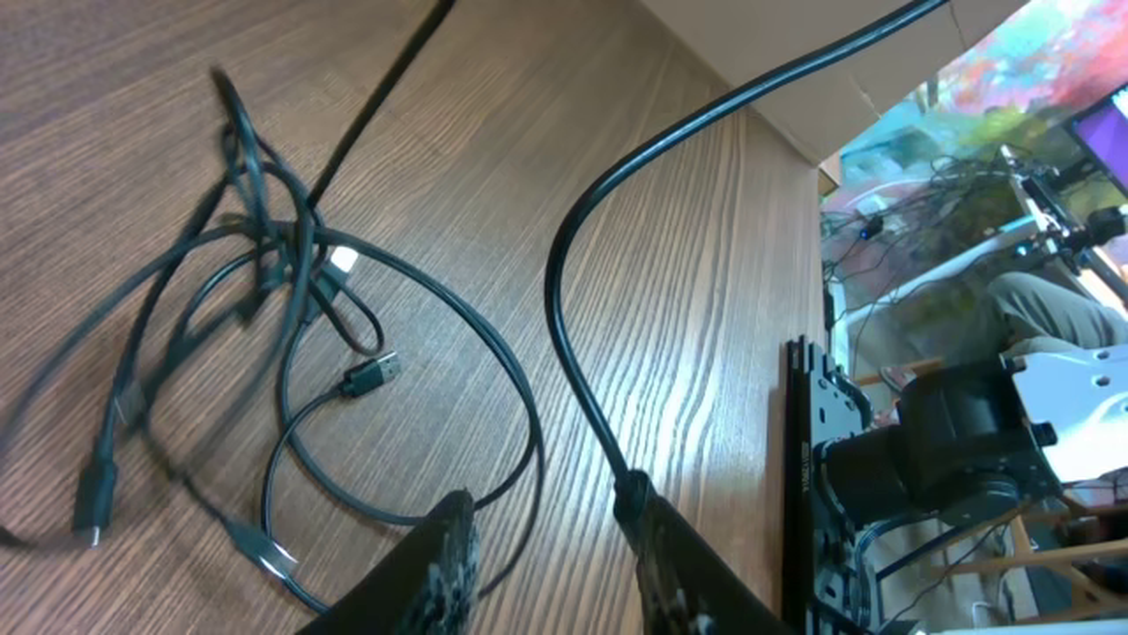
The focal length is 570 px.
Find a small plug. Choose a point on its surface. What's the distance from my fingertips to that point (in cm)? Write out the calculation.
Where the fingertips would meet: pixel (559, 521), depth: about 9.5 cm
Small plug: pixel (374, 371), depth: about 29.1 cm
Ahead = object depth - fingertip depth = 29.1 - 9.5 = 19.6 cm
Right of the fingertips: about -9.6 cm
Down from the fingertips: about -0.7 cm
Total distance = sqrt(ahead^2 + right^2 + down^2) = sqrt(19.6^2 + (-9.6)^2 + (-0.7)^2) = 21.8 cm
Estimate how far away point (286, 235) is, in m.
0.307
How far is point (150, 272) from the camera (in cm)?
26.0
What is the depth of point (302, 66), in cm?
36.8
